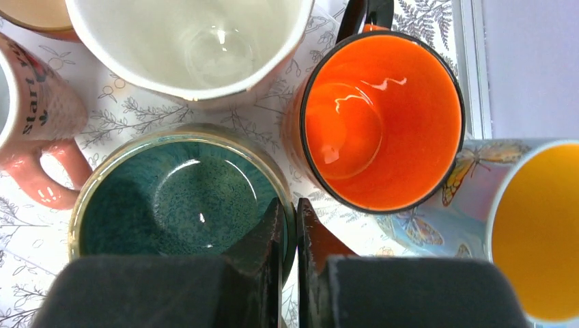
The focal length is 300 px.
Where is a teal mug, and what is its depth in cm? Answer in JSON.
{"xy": [177, 194], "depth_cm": 16.1}
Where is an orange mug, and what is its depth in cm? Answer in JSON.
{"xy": [373, 126], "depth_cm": 22.4}
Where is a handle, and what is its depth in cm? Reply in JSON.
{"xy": [43, 189], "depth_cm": 13.5}
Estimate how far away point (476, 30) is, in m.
0.26
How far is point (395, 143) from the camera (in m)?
0.20
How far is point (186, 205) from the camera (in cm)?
16.1
